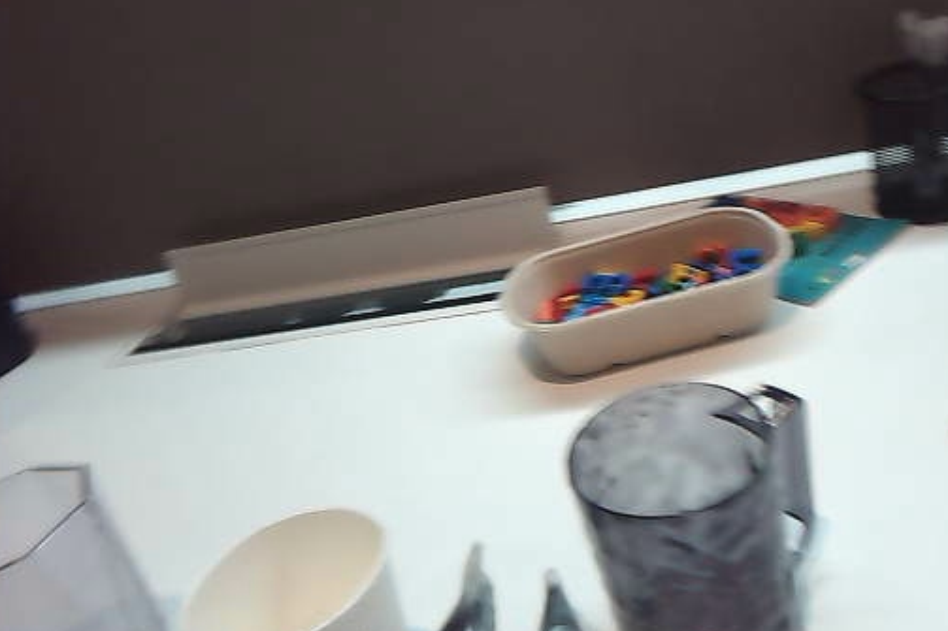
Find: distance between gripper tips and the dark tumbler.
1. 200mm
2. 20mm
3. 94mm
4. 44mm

1.

